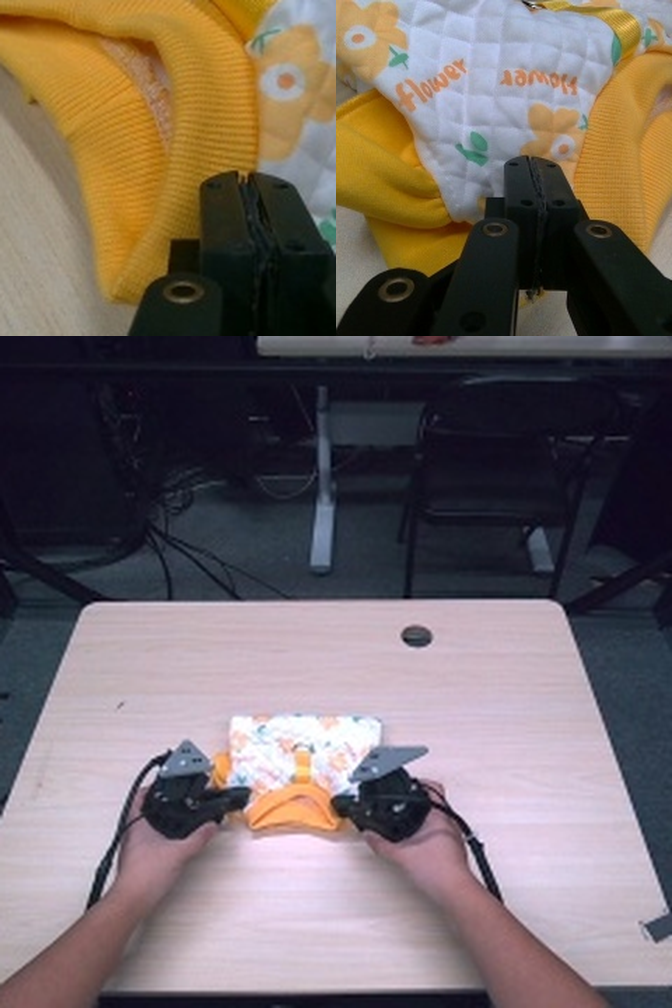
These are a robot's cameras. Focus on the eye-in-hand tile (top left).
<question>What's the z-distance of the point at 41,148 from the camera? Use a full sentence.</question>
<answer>From the viewpoint of this photo, the point at 41,148 is 14.7 cm away.</answer>
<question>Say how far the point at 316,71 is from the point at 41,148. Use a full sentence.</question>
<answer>From the point at 316,71 to the point at 41,148 it is 8.1 cm.</answer>
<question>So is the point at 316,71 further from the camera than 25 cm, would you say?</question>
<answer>No.</answer>
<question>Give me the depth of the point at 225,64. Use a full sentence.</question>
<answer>From the viewpoint of this photo, the point at 225,64 is 9.7 cm away.</answer>
